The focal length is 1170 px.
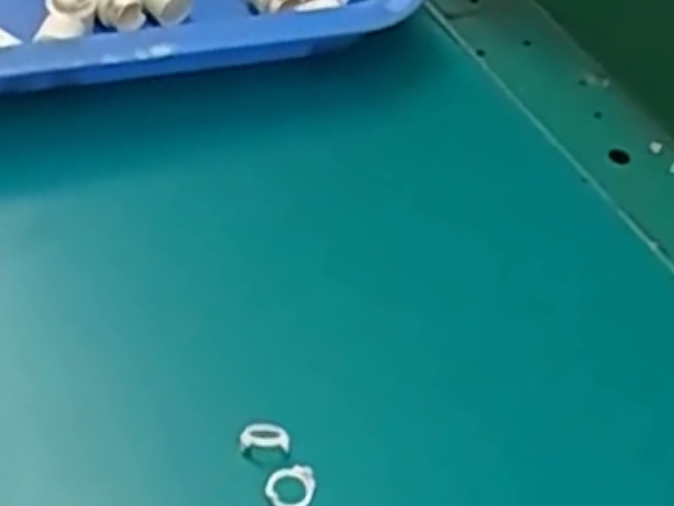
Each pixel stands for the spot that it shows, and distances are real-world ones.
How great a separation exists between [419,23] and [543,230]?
12.0 cm

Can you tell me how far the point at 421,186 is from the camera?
0.508 metres

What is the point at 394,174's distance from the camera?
51.0 cm

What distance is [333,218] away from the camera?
1.636 feet

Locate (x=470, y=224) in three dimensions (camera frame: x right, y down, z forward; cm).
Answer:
(5.5, -1.3, 49.8)

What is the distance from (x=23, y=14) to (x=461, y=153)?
0.207 metres

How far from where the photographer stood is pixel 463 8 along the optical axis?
1.877 feet

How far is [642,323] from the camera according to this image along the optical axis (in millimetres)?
465

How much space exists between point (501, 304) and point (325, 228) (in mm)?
78

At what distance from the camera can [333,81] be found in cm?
52.5

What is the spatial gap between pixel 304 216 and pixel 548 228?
101 millimetres

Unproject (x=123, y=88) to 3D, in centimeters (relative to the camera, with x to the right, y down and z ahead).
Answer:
(-9.5, -7.3, 50.7)

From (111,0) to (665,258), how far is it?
258mm

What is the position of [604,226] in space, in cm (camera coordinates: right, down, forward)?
(10.7, -1.2, 48.5)

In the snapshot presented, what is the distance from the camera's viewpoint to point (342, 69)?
20.75 inches

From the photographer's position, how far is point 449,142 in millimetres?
516

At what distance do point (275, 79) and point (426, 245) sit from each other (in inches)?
3.98

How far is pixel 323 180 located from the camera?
0.504 m
